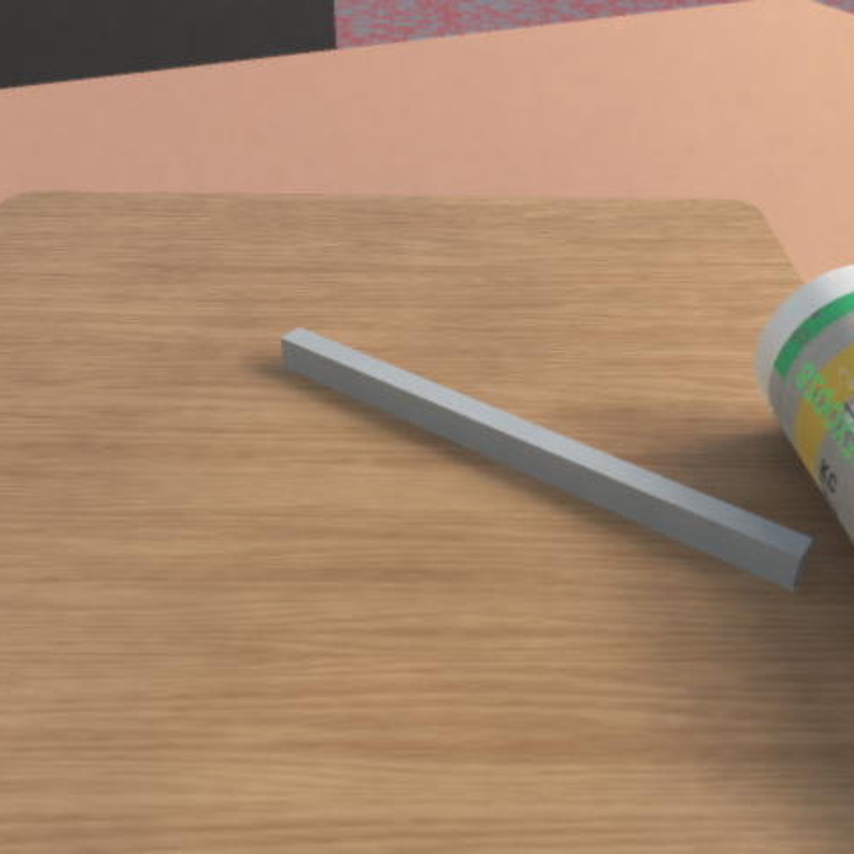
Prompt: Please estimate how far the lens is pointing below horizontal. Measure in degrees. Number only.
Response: 36

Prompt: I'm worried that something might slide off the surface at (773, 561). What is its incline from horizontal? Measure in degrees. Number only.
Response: 90

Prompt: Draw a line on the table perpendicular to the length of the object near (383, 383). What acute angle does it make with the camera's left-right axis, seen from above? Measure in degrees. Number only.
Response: 53

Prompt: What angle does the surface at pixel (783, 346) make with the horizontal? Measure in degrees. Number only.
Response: 70

